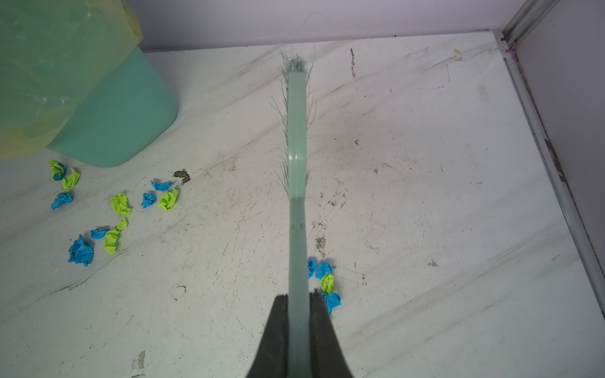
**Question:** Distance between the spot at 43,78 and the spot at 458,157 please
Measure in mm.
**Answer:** 537 mm

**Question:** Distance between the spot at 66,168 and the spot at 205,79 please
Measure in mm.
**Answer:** 293 mm

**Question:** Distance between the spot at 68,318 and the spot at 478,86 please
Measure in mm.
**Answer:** 740 mm

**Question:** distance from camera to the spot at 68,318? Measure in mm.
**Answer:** 306 mm

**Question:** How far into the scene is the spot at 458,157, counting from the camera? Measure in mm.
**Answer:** 353 mm

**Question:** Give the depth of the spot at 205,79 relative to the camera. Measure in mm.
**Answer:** 423 mm

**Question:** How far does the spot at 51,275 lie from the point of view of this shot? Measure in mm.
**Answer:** 325 mm

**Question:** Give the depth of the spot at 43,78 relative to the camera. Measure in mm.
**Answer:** 210 mm

